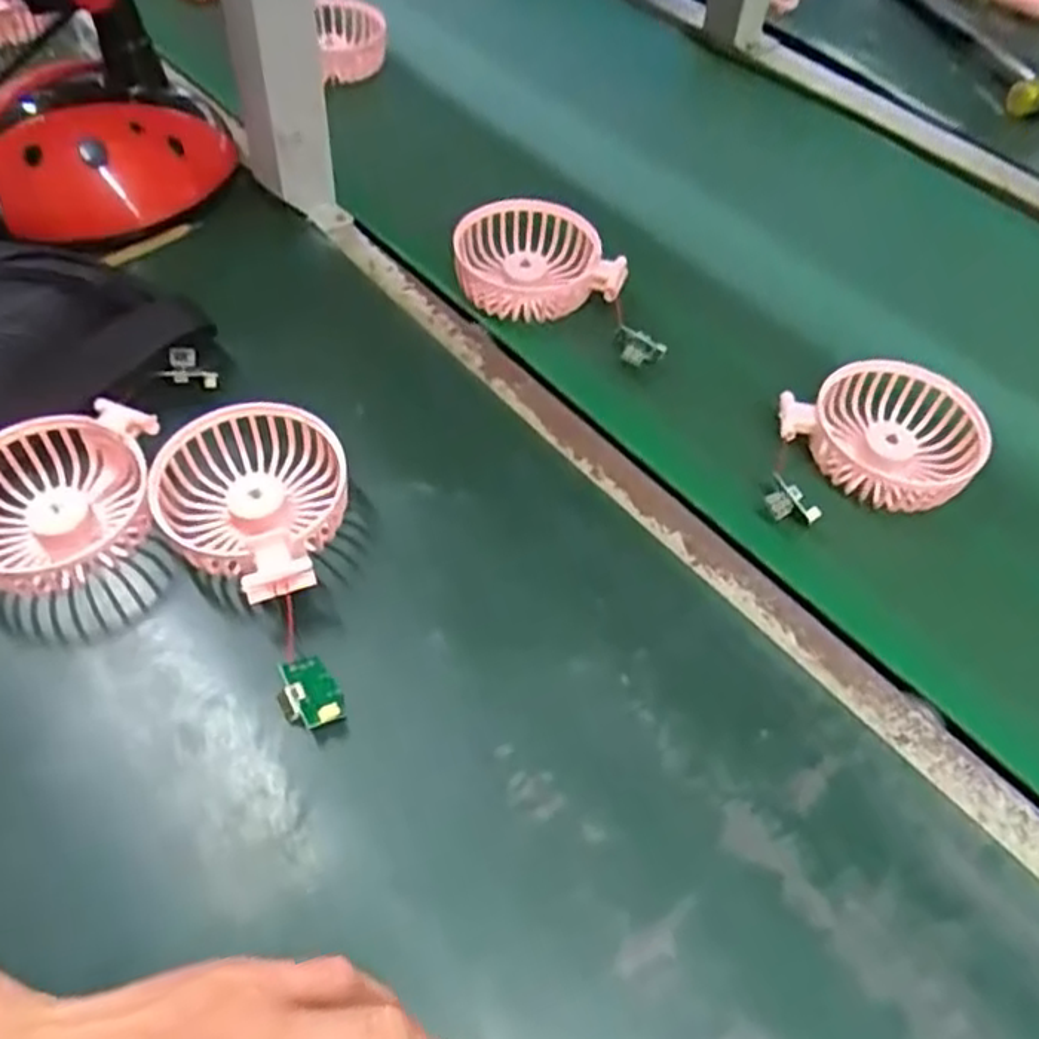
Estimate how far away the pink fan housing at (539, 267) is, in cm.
55.5
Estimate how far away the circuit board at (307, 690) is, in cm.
38.2
